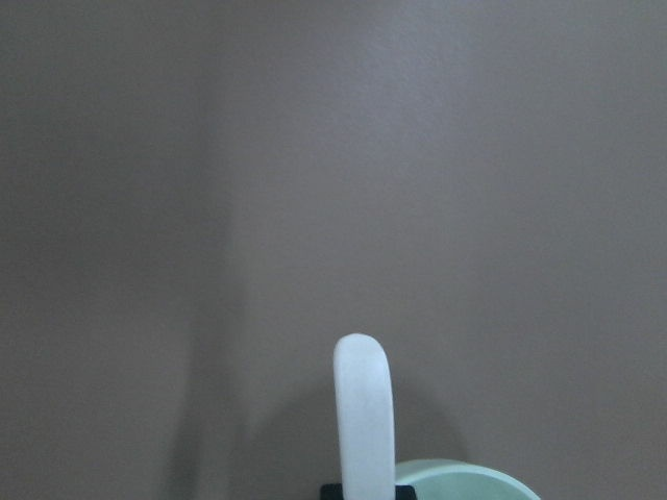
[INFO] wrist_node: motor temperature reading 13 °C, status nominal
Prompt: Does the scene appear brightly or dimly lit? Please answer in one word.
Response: Dimly

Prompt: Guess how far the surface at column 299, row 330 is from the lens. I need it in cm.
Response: 25.7 centimetres

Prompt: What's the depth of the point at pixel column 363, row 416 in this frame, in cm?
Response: 13.7 centimetres

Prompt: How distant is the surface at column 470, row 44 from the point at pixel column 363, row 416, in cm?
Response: 25.0 centimetres

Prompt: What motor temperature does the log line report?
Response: 13 °C

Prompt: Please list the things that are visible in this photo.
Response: A white elongated object, a pale green rounded object, a greyish surface

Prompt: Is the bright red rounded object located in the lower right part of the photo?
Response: The rounded object in the lower right is pale green, not bright red.

